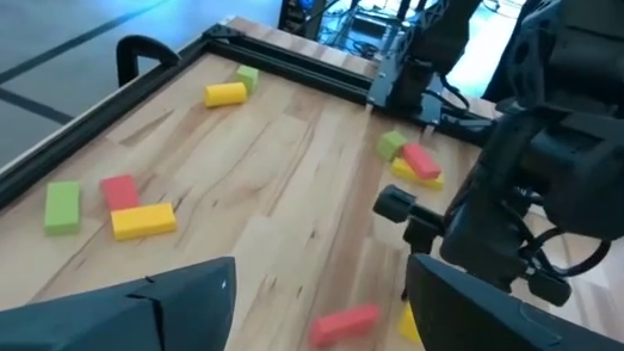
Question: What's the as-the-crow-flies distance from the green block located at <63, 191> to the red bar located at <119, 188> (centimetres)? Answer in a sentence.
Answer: My estimate is 5.5 centimetres.

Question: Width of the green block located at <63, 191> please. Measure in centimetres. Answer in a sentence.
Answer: It measures about 3.2 centimetres.

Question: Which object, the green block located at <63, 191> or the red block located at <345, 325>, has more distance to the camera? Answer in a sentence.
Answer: The farther one is the green block.

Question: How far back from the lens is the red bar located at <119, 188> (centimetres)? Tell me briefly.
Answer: Estimated at 41.4 centimetres.

